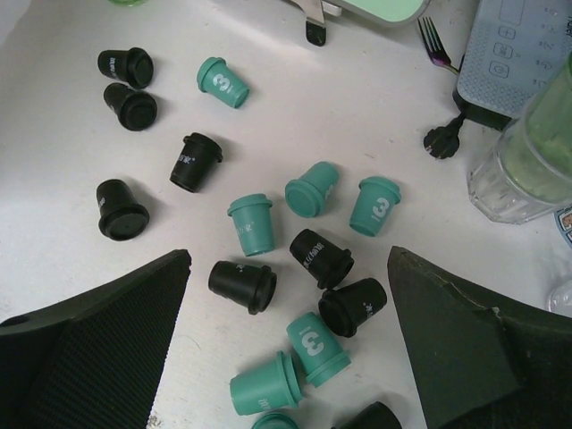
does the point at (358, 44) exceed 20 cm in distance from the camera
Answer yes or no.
Yes
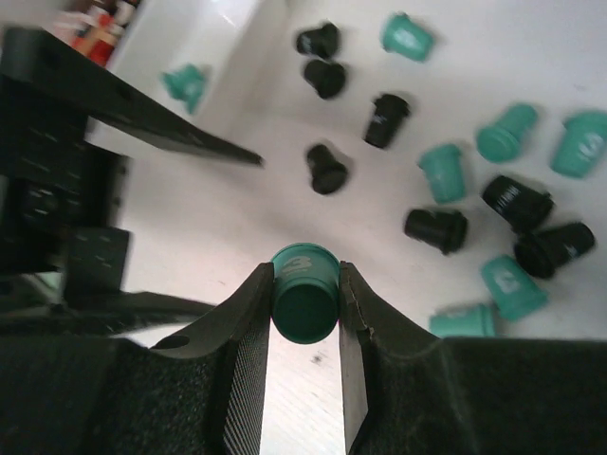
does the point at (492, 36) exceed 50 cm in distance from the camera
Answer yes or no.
No
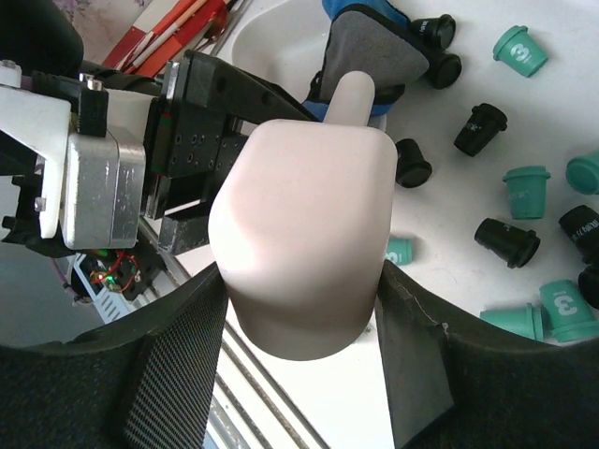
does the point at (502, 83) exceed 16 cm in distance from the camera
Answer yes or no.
Yes
